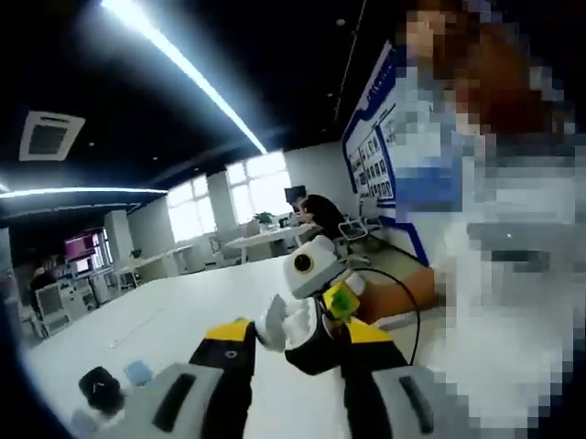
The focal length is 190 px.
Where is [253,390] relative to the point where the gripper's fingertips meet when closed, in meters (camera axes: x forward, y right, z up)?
(0.063, -0.056, -0.159)

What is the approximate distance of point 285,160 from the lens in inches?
187.19

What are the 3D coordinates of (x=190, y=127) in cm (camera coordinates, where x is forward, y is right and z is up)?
(249.5, -176.7, 173.5)

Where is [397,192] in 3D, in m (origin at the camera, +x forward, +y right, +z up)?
(2.198, 1.280, 0.509)

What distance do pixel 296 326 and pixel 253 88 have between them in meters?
2.96

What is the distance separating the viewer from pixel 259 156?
479.0cm

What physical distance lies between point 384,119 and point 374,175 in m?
1.11

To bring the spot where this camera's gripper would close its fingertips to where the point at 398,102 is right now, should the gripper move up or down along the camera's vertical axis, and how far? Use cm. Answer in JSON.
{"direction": "up", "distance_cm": 141.5}

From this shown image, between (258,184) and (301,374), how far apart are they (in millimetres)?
4957

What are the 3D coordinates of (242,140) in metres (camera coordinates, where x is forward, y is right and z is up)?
(3.702, -1.193, 1.978)

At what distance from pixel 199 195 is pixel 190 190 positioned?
32.3 cm

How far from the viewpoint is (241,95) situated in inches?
86.52

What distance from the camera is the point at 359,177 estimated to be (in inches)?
150.55

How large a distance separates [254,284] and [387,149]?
2.42 m

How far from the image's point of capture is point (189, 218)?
489.0 cm

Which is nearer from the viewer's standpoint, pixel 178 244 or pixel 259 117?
pixel 259 117

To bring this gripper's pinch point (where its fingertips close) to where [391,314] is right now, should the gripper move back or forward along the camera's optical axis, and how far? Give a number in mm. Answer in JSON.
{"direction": "forward", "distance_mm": 131}

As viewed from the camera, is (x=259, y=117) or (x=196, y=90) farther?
(x=259, y=117)

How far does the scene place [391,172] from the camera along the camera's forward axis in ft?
7.54

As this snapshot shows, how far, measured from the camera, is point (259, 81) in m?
2.00

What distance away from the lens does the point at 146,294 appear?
728mm

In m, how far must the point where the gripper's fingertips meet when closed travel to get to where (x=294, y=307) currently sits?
0.006

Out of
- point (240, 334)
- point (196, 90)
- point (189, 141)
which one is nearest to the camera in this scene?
point (240, 334)

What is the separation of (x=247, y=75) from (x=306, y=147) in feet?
10.00

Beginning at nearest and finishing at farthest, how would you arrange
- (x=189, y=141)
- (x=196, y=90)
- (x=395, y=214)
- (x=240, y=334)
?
(x=240, y=334), (x=196, y=90), (x=395, y=214), (x=189, y=141)

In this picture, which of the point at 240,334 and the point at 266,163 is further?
the point at 266,163

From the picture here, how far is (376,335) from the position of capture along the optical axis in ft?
0.29
